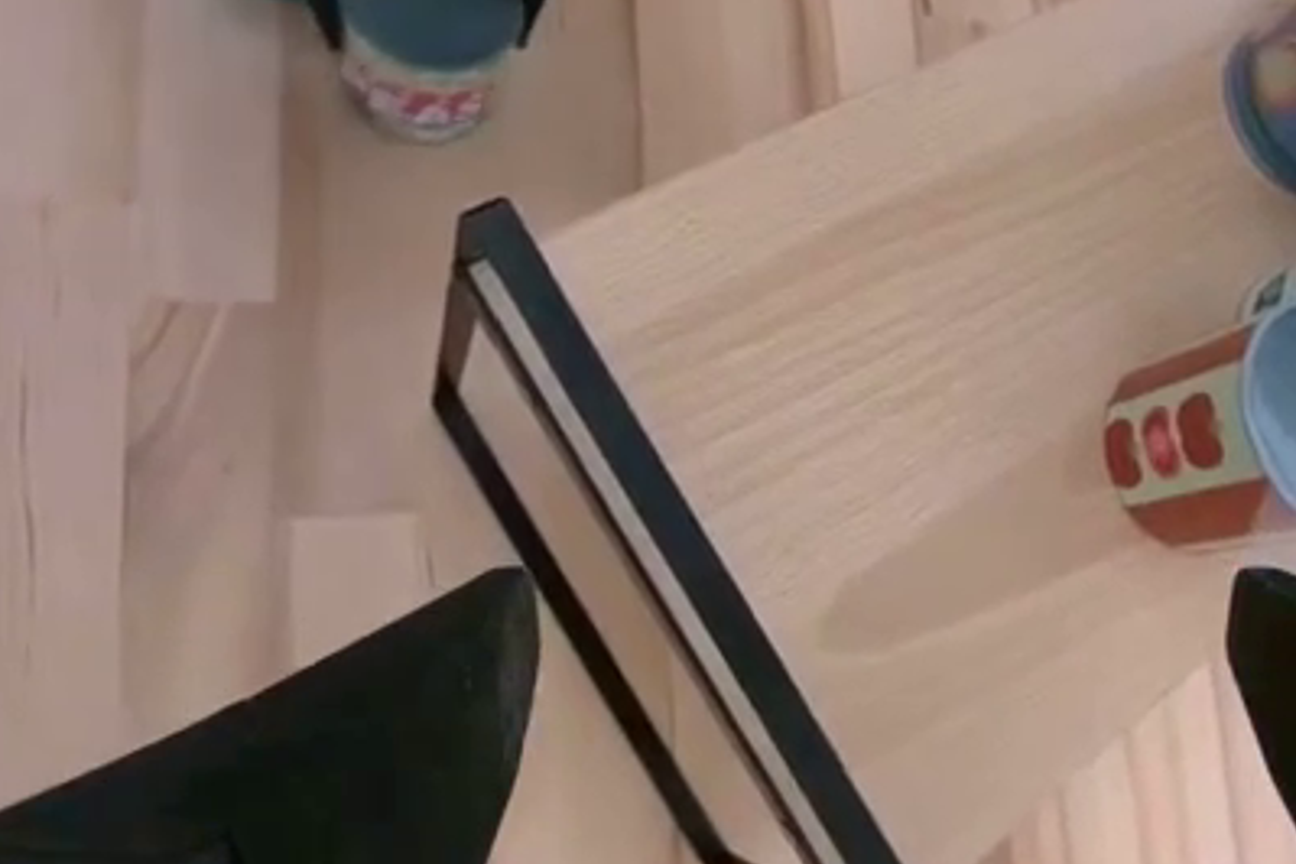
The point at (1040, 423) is 14.7 centimeters above the table.
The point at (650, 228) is 14.7 centimeters above the table.
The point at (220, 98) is 0.0 centimeters above the table.
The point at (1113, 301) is 14.8 centimeters above the table.
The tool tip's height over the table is 30.3 centimeters.
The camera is 40.3 centimeters above the table.
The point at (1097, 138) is 14.7 centimeters above the table.
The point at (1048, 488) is 14.7 centimeters above the table.
